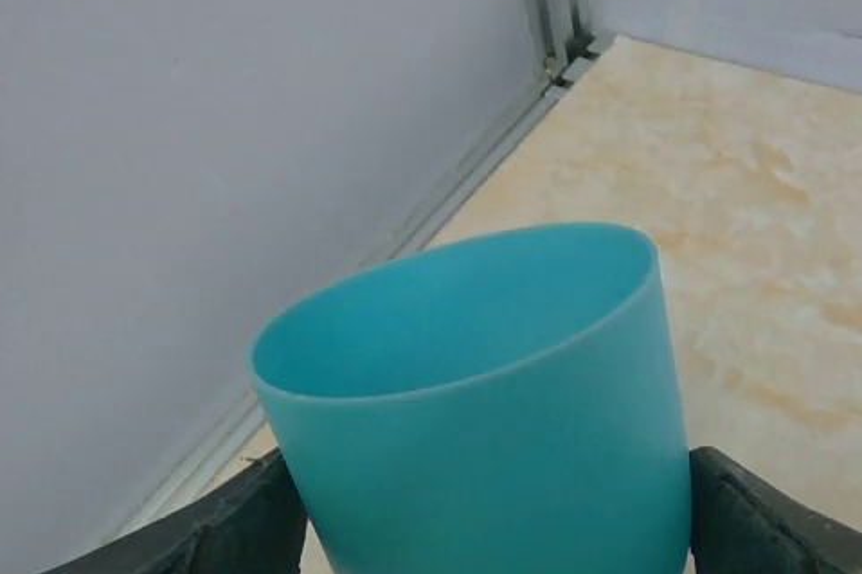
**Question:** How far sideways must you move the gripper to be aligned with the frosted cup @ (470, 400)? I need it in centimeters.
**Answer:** left: 0.4cm

